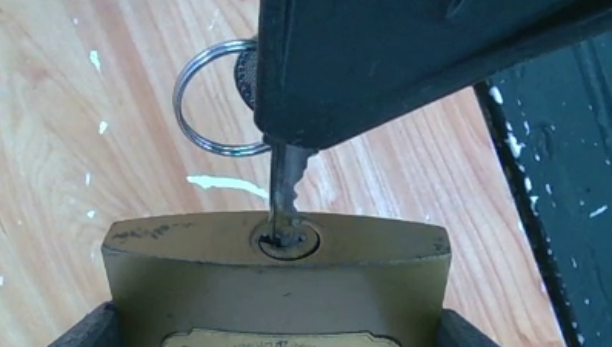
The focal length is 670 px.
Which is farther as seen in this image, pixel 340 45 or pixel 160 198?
pixel 160 198

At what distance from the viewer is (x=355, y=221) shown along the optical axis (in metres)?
0.134

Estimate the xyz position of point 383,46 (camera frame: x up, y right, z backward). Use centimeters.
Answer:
(1.7, 1.0, -9.1)

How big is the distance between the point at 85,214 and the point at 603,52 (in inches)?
8.99

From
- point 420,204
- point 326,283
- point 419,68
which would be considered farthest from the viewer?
point 420,204

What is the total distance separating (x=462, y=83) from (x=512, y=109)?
8.25 inches

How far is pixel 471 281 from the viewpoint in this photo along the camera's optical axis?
11.56 inches

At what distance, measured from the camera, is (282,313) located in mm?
127

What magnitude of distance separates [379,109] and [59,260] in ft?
0.669

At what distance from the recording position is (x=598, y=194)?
0.299m

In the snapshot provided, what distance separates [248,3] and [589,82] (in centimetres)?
15.0

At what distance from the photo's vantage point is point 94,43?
262 mm

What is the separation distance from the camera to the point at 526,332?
0.984ft

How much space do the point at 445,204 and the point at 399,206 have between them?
2.1 cm

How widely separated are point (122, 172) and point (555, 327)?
20.4 cm

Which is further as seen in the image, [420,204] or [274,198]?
[420,204]

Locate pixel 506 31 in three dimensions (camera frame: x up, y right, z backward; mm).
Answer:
(18, 25, -86)

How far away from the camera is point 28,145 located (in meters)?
0.260

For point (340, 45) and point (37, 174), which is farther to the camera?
point (37, 174)

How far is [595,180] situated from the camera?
0.298m

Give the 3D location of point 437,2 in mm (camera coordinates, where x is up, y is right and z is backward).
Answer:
(21, 16, -85)

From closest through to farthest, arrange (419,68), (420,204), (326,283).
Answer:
(419,68), (326,283), (420,204)

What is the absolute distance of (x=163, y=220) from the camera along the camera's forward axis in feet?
0.433
